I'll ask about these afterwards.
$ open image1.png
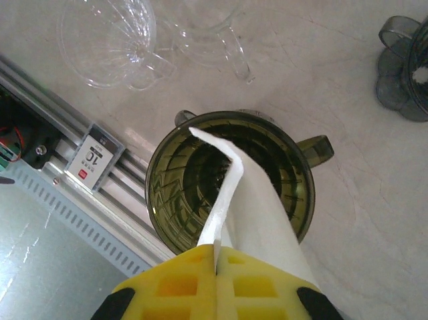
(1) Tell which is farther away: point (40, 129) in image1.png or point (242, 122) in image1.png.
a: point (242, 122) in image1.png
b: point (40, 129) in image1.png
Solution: b: point (40, 129) in image1.png
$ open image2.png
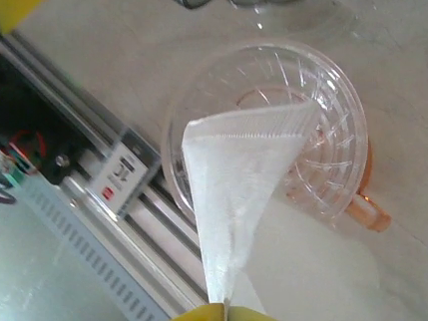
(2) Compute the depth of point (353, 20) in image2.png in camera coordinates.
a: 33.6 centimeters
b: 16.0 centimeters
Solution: a: 33.6 centimeters
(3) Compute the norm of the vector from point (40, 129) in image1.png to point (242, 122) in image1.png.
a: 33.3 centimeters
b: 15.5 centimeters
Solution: a: 33.3 centimeters
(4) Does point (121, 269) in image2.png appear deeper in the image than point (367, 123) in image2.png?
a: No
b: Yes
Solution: b: Yes
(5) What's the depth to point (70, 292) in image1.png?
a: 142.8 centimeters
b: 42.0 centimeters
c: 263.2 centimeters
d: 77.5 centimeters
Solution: b: 42.0 centimeters
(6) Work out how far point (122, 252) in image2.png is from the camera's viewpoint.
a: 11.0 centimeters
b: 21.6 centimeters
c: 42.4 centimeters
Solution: c: 42.4 centimeters
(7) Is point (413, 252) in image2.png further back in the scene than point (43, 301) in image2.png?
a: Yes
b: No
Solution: b: No
